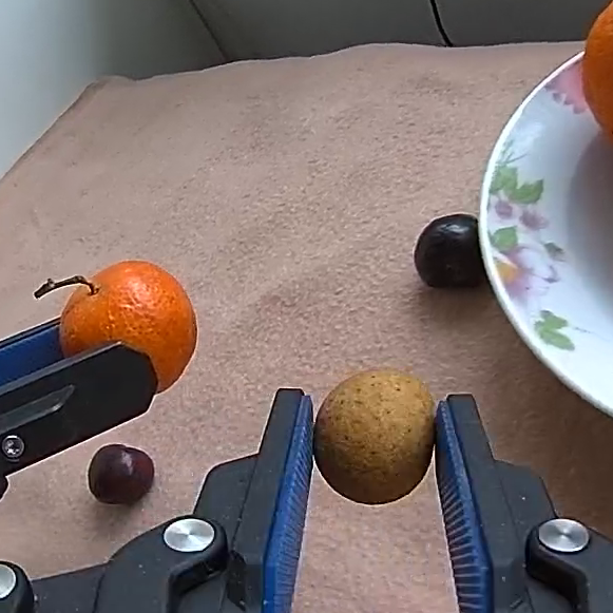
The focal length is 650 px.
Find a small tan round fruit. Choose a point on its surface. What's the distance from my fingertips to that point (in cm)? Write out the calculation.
Where the fingertips would meet: pixel (371, 426), depth ≈ 12.9 cm
Small tan round fruit: pixel (376, 417), depth ≈ 12.0 cm
Ahead = object depth − fingertip depth = 12.0 − 12.9 = -0.9 cm
Right of the fingertips ≈ 0.1 cm
Down from the fingertips ≈ -0.4 cm
Total distance = √(ahead² + right² + down²) = √((-0.9)² + 0.1² + (-0.4)²) = 1.0 cm
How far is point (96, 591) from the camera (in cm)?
7.2
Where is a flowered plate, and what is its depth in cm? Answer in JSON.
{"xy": [575, 279], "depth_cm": 18.6}
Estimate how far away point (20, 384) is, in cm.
12.8
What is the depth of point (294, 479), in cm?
9.5
